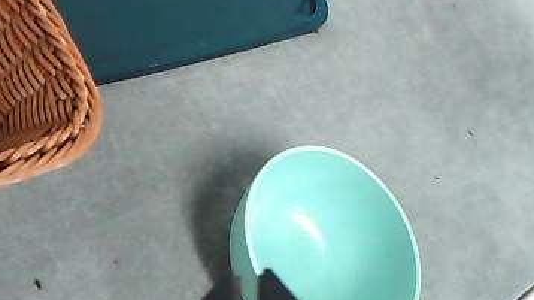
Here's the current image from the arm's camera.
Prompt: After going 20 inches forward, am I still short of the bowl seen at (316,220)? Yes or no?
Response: No.

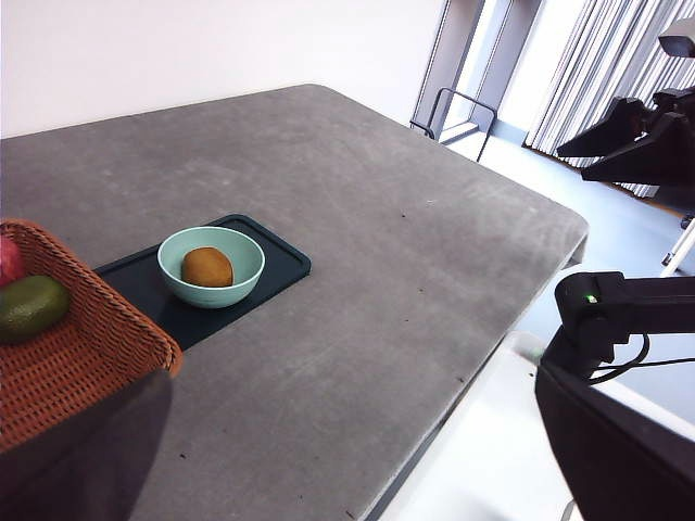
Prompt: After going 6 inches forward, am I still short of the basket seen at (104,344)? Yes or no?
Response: Yes.

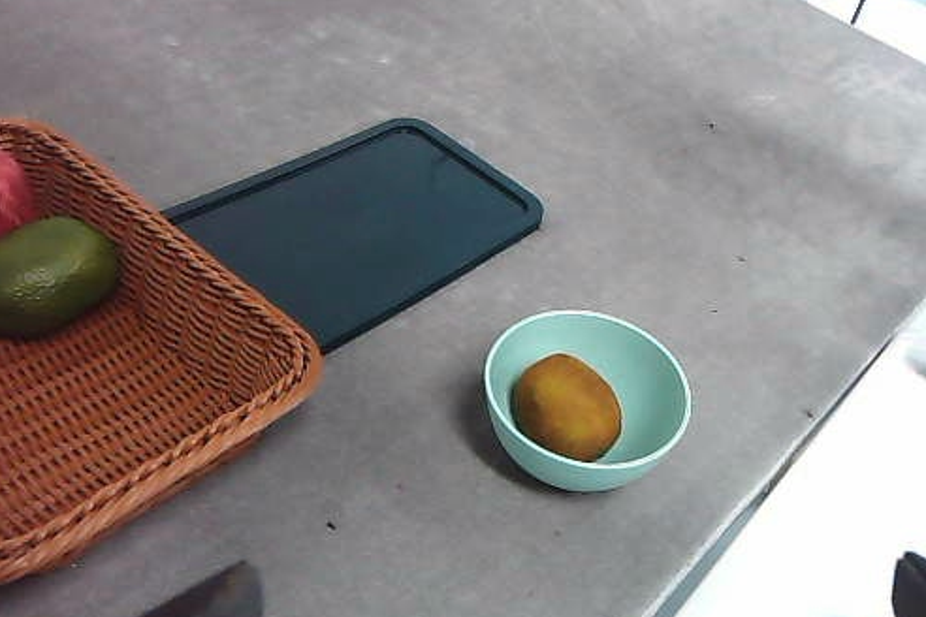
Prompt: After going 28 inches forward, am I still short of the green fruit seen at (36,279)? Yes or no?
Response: No.

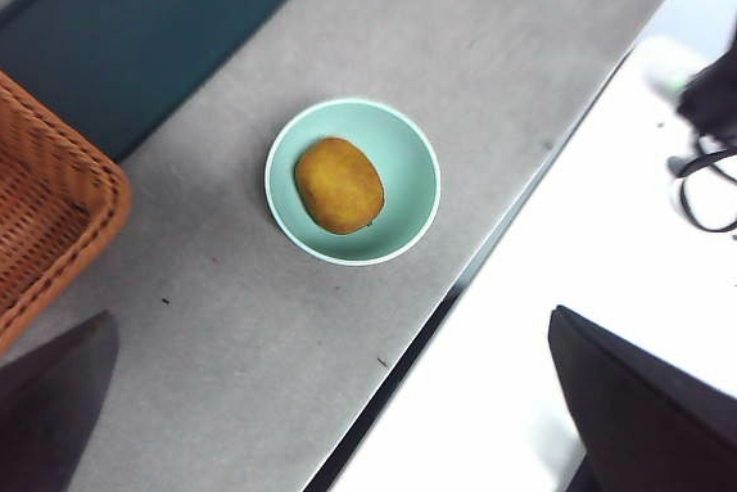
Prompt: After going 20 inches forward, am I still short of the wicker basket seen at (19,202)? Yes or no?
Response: No.

